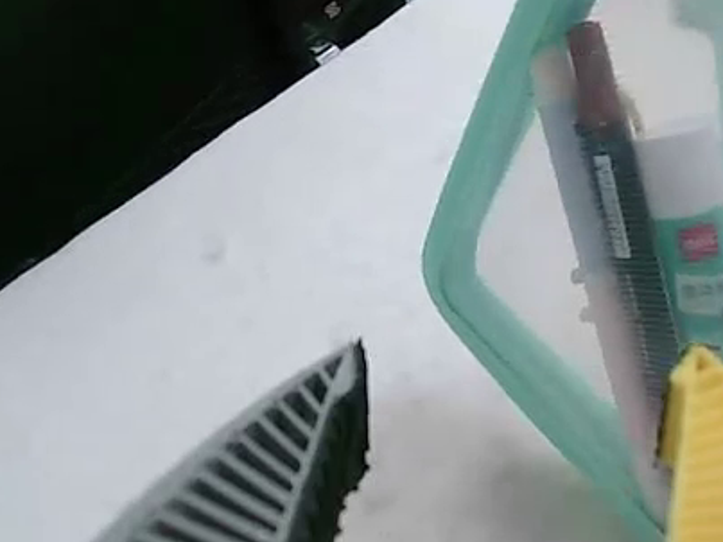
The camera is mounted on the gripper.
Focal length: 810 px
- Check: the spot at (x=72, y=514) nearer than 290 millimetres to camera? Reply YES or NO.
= NO
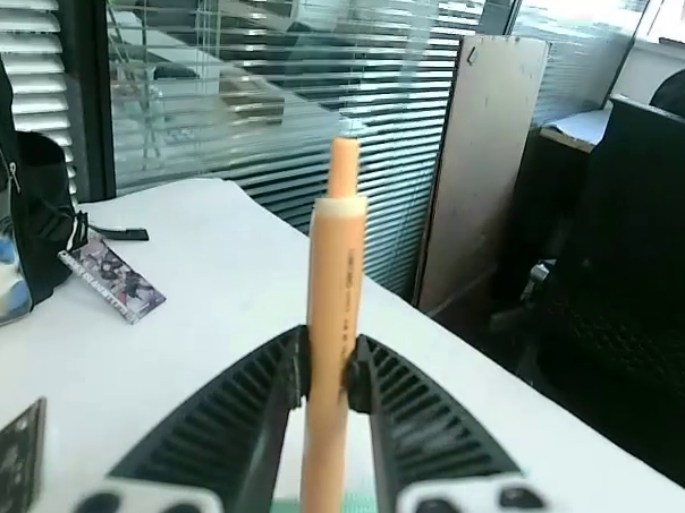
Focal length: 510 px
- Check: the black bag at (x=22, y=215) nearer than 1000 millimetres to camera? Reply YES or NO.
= YES
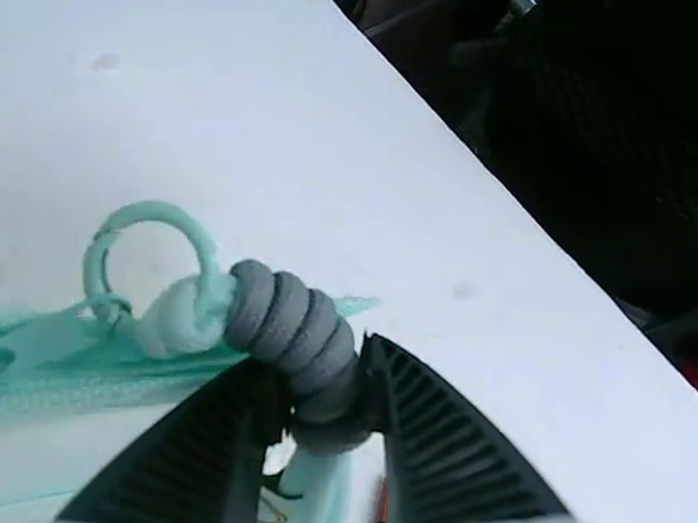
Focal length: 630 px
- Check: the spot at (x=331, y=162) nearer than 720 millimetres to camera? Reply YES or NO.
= YES
